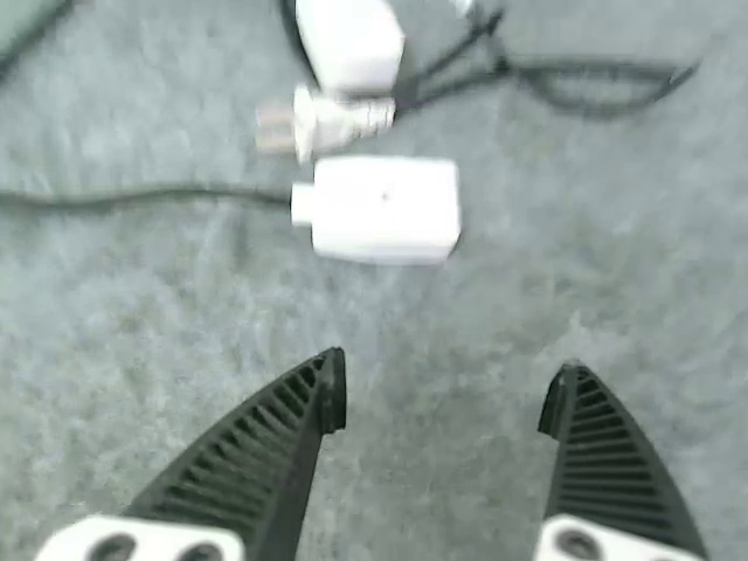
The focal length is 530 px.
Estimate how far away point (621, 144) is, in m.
0.216
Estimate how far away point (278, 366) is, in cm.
17.6
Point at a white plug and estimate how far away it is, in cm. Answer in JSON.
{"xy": [375, 209], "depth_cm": 17.2}
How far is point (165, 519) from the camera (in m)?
0.077
